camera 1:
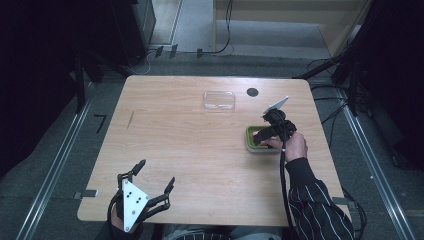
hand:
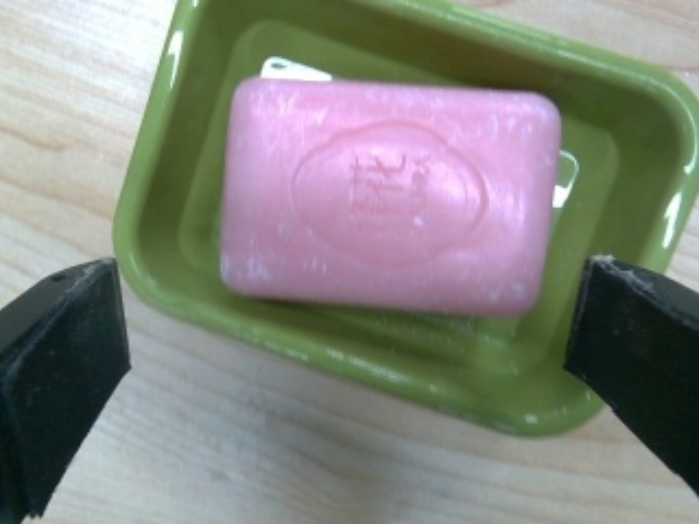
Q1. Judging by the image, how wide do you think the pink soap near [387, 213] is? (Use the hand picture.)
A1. approximately 4.8 centimetres

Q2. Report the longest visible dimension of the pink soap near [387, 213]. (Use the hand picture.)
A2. approximately 7.1 centimetres

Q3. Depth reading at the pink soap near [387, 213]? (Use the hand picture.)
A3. approximately 10.0 centimetres

